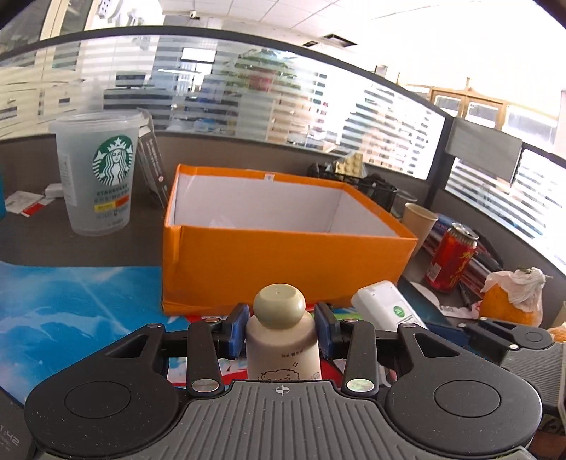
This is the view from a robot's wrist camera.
farther from lens, the spot at [71, 356] or the spot at [165, 83]:
The spot at [165, 83].
depth at the spot at [221, 260]:
22.7 centimeters.
farther of the spot at [231, 110] and the spot at [75, 199]:
The spot at [231, 110].
the spot at [221, 260] → the spot at [231, 110] length:
37.0 centimeters.
the spot at [61, 310] z-depth:
20.0 centimeters.
viewer distance to the spot at [426, 249]:
55.1 centimeters.
